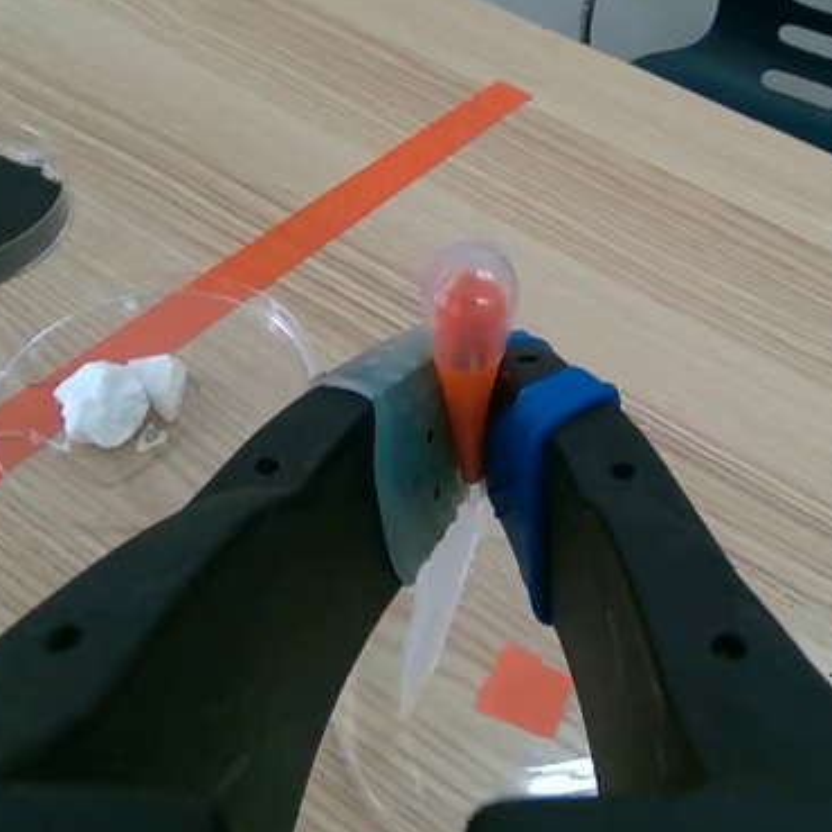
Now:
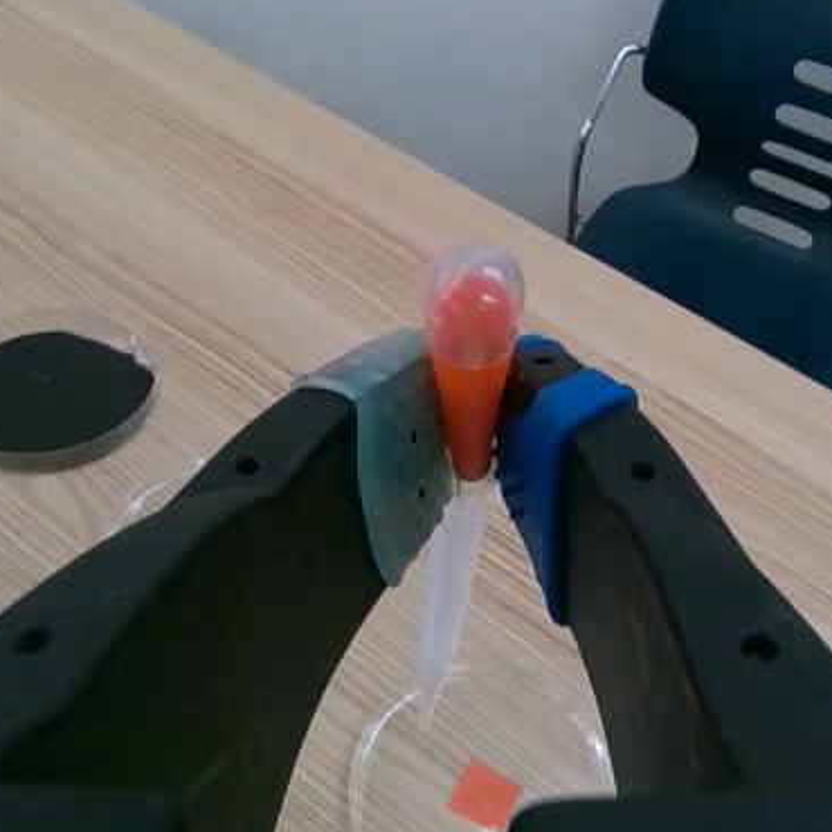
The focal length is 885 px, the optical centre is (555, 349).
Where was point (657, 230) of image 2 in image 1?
hidden
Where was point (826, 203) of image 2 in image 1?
out of view
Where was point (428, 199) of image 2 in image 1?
[414, 2]
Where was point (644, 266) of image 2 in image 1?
hidden
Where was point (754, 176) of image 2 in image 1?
[784, 33]
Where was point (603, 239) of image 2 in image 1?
hidden
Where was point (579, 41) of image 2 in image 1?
out of view
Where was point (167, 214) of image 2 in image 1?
[88, 19]
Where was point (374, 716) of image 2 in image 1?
hidden
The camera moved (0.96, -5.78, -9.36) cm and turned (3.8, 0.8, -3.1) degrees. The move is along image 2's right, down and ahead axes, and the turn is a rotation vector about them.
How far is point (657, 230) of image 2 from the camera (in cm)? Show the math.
Match in image 1: hidden, so can't triangulate
Depth ≈ 108.2 cm
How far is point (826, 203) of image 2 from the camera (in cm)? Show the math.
Match in image 1: out of view, so can't triangulate
Depth ≈ 108.1 cm
